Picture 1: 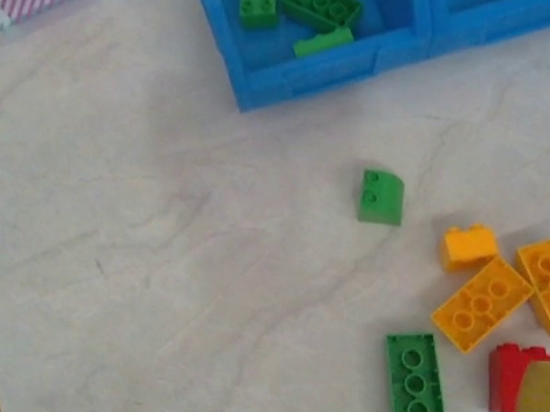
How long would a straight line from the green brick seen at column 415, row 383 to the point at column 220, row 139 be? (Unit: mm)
238 mm.
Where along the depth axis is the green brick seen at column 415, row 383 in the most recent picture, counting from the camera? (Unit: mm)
355 mm.
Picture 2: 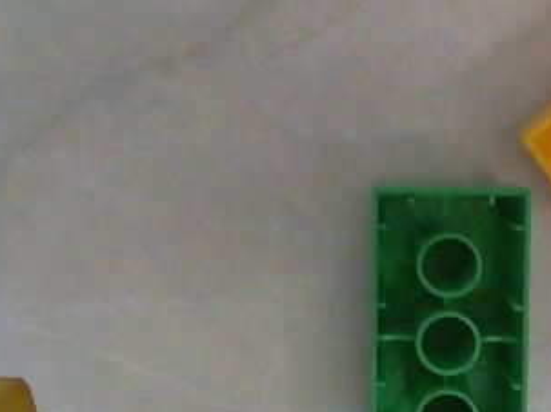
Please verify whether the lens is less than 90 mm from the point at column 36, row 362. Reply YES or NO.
NO.
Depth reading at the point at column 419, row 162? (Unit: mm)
163 mm.
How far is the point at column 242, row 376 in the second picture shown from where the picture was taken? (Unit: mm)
174 mm.
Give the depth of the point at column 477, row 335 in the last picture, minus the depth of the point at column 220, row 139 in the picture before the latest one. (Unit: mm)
-307 mm.
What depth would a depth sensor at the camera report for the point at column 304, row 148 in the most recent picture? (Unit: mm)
166 mm.
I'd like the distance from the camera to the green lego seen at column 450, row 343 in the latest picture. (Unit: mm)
149 mm.
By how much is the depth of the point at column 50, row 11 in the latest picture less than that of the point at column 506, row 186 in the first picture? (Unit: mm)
240 mm.
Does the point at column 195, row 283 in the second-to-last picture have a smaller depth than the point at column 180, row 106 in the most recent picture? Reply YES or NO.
NO.
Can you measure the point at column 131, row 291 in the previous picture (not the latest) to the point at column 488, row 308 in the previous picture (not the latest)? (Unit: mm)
257 mm.
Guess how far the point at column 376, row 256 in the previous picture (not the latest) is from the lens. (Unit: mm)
403 mm.
